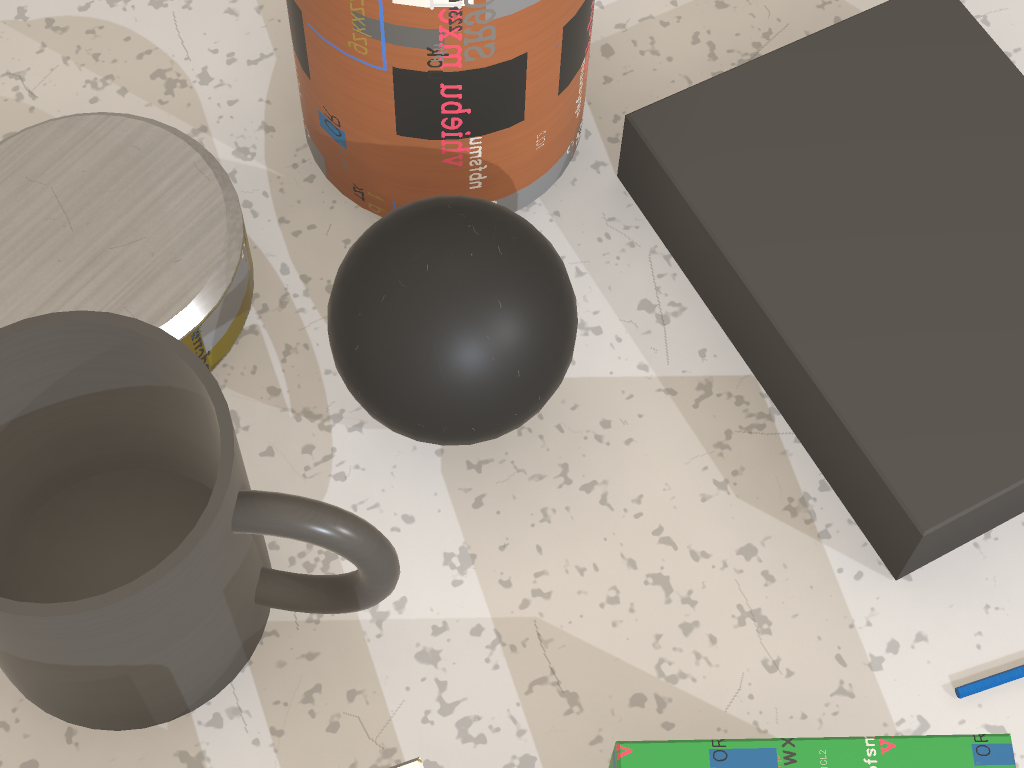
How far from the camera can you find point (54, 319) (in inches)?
15.35

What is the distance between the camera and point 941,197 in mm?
474

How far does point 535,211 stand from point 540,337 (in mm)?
90

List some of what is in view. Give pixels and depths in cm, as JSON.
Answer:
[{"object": "can", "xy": [123, 229], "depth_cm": 46.0}, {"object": "mug", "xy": [127, 503], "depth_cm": 45.5}]

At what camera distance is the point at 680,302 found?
0.494 meters

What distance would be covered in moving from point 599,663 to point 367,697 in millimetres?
61

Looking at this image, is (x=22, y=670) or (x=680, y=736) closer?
(x=22, y=670)

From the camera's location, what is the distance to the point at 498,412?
16.96 inches

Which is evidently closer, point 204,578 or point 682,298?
point 204,578

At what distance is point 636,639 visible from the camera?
1.459ft

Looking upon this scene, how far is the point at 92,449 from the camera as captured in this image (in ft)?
1.464

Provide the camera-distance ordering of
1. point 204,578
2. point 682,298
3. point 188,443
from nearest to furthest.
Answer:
1. point 204,578
2. point 188,443
3. point 682,298

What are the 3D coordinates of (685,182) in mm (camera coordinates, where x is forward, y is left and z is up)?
(475, -49, 57)

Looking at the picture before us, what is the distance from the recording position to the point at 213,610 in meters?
0.396

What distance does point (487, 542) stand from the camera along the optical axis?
45.7 cm

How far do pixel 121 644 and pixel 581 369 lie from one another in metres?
0.162

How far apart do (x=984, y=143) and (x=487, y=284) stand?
16.2cm

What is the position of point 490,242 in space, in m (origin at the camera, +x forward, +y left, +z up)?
(0.425, 0.005, 0.036)
